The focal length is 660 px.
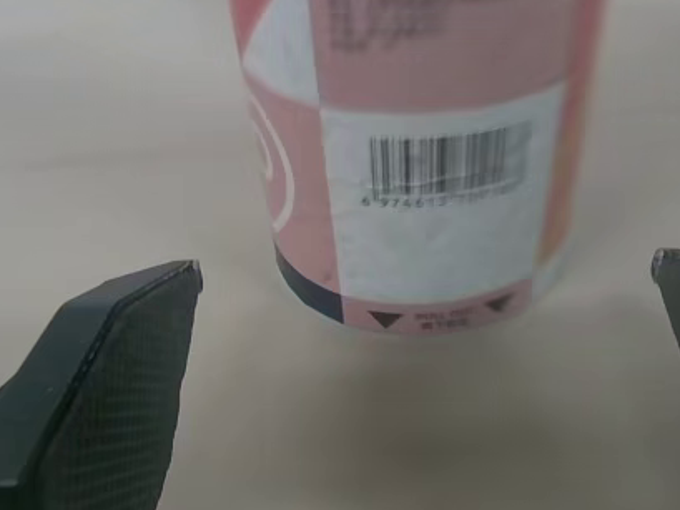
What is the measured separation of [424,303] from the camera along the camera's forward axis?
13.1cm

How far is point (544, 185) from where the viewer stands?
11.8 centimetres

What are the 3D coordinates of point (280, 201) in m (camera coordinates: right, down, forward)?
(-0.012, -0.010, 0.130)

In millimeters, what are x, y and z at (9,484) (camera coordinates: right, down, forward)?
(-28, 19, 56)

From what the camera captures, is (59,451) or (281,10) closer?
(59,451)

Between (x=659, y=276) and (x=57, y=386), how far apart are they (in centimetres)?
8.4

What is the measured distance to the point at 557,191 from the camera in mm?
125

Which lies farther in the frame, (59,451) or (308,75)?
(308,75)

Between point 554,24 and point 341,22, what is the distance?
0.032m

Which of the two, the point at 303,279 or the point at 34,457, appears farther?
the point at 303,279

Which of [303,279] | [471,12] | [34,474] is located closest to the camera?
[34,474]

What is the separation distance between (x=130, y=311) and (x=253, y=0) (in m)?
0.054

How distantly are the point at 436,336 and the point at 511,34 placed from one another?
70 millimetres

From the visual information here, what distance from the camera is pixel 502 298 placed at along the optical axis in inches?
5.32

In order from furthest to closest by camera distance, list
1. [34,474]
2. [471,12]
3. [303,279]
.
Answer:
[303,279] → [471,12] → [34,474]

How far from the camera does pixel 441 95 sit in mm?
98

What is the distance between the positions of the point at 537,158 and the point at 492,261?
0.077ft

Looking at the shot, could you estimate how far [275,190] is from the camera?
129 mm

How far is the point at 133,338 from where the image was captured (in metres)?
0.076

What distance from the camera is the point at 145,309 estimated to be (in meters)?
0.080

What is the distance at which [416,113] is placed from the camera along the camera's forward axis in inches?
3.96

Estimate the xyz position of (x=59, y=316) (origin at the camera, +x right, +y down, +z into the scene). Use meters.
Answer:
(-0.031, 0.007, 0.074)
